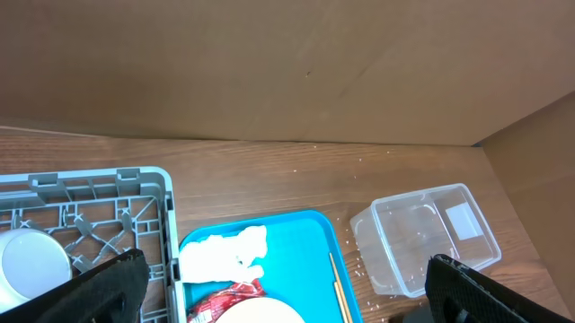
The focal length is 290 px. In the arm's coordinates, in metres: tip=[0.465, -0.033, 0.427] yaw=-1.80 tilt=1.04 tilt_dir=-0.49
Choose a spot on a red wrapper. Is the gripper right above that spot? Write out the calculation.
Red wrapper: at (218, 299)
Going straight down, the gripper lands at: (176, 312)
Error right in the image ≈ 0.066 m
Error up in the image ≈ 0.024 m
Image right, in the arm's axes = (cos(yaw), sin(yaw)) = (cos(-1.80), sin(-1.80)) = (-0.227, -0.974)
Image up, in the arm's axes = (-sin(yaw), cos(yaw)) = (0.974, -0.227)
Move = error right × image right + error up × image up = 0.066 × (-0.227, -0.974) + 0.024 × (0.974, -0.227) = (0.008, -0.070) m
Goal = tip + move = (0.465, -0.033) + (0.008, -0.070) = (0.473, -0.103) m
Length of the move = √(0.008² + (-0.070)²) = 0.070 m
Lined up (within 0.02 m)? 0.070 ≥ 0.02, so no
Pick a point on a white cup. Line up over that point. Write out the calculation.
White cup: at (34, 260)
Going straight down, the gripper lands at: (176, 312)
Error right in the image ≈ -0.162 m
Error up in the image ≈ 0.045 m
Image right, in the arm's axes = (cos(yaw), sin(yaw)) = (cos(-1.80), sin(-1.80)) = (-0.227, -0.974)
Image up, in the arm's axes = (-sin(yaw), cos(yaw)) = (0.974, -0.227)
Move = error right × image right + error up × image up = -0.162 × (-0.227, -0.974) + 0.045 × (0.974, -0.227) = (0.081, 0.148) m
Goal = tip + move = (0.465, -0.033) + (0.081, 0.148) = (0.546, 0.115) m
Length of the move = √(0.081² + 0.148²) = 0.169 m
Lined up to begin with (within 0.02 m)? 0.169 ≥ 0.02, so no
